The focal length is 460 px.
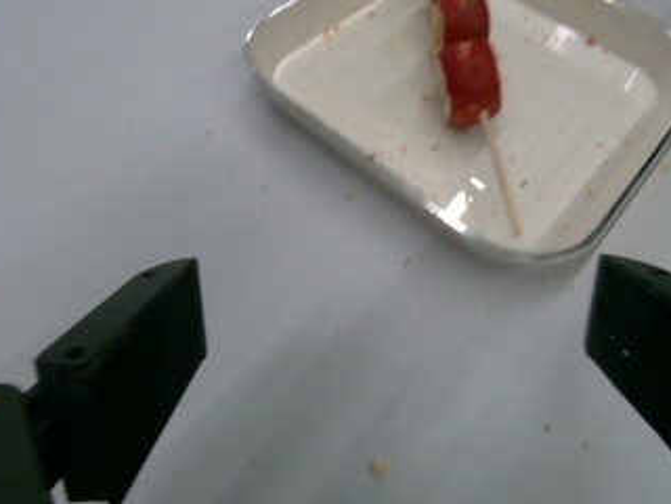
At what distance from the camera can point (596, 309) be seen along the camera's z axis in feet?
0.297

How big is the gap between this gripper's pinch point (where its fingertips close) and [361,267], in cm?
4.1

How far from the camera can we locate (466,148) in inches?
6.95

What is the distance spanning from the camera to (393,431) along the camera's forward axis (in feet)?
0.424

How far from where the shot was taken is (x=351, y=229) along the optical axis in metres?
0.160

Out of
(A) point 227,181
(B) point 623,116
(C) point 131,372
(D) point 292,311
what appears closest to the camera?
(C) point 131,372

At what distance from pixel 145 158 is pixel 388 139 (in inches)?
3.64

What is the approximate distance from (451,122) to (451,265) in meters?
0.060

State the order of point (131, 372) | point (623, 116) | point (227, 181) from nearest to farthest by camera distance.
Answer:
point (131, 372), point (227, 181), point (623, 116)

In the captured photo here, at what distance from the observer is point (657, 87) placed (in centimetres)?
19.7

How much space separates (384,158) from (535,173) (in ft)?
0.191

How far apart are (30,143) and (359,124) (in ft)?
0.410

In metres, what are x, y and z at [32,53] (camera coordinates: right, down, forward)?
(-0.129, -0.085, 0.196)

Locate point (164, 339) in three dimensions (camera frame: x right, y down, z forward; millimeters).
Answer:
(-29, 15, 78)

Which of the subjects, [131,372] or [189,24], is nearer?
[131,372]

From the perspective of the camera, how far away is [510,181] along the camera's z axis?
6.68 inches

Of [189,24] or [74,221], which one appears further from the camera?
[189,24]

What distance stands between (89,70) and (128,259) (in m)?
0.095

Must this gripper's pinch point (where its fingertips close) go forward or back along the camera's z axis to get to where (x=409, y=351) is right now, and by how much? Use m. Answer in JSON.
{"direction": "forward", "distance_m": 0.027}

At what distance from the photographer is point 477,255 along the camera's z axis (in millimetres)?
151

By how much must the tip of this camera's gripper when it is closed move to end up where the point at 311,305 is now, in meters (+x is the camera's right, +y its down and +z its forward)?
(-0.021, 0.010, 0.033)

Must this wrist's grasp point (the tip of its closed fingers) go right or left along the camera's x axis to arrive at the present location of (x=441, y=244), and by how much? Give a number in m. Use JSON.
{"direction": "right", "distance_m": 0.024}

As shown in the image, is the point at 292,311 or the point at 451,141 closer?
the point at 292,311

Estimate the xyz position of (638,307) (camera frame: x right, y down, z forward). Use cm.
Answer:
(5.4, 1.0, 7.9)

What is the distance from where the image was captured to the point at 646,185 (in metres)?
0.175

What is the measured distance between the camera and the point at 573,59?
205mm

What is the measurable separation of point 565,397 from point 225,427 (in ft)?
0.330
